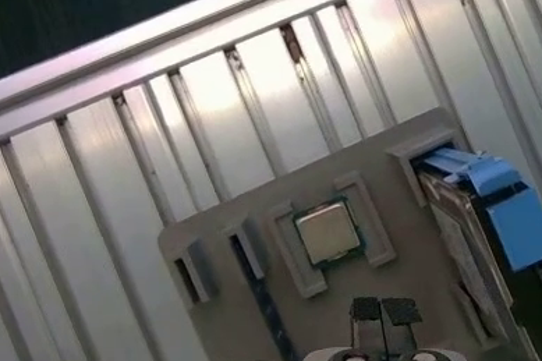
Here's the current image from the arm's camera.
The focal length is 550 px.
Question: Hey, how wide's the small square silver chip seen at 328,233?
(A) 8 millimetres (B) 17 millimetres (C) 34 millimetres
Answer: C

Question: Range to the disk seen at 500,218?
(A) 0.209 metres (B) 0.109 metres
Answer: A

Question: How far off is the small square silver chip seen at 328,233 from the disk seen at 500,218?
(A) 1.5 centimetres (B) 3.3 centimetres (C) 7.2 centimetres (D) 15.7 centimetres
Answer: D

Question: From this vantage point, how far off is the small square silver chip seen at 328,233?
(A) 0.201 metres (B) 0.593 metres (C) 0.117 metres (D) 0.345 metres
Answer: D

